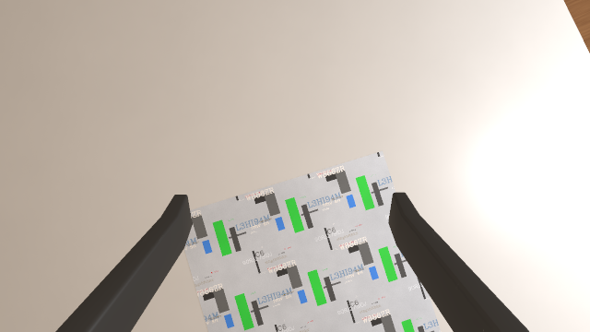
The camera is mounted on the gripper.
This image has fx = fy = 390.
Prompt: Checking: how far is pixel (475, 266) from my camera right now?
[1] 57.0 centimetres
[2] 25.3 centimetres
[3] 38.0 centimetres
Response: 3

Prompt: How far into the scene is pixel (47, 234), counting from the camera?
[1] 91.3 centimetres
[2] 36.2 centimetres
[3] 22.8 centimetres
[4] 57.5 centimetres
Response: 2

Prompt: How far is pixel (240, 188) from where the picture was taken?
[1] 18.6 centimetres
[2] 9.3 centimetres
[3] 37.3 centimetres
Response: 3

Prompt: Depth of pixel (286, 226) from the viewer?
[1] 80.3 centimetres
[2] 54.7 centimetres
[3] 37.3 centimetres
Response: 3

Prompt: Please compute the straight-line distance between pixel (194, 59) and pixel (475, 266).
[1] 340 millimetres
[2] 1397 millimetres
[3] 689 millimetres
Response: 1

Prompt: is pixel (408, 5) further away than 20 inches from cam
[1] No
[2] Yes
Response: 1

